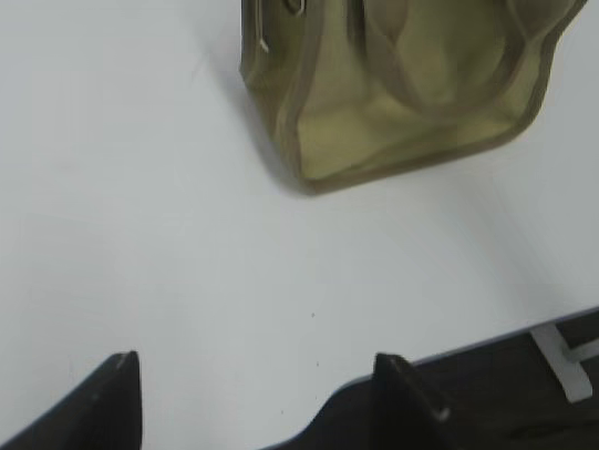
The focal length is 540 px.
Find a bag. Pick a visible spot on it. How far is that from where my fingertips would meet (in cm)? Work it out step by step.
Where the fingertips would meet: pixel (255, 391), depth ≈ 12.0 cm
Bag: pixel (411, 100), depth ≈ 39.9 cm
Ahead = object depth - fingertip depth = 39.9 - 12.0 = 27.9 cm
Right of the fingertips ≈ 11.9 cm
Down from the fingertips ≈ -13.9 cm
Straight-line distance = √(ahead² + right² + down²) = √(27.9² + 11.9² + (-13.9)²) = 33.4 cm
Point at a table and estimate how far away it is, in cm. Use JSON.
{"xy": [261, 388], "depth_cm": 36.9}
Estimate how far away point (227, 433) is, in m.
0.352
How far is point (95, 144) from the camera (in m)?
0.467
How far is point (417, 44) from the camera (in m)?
0.380
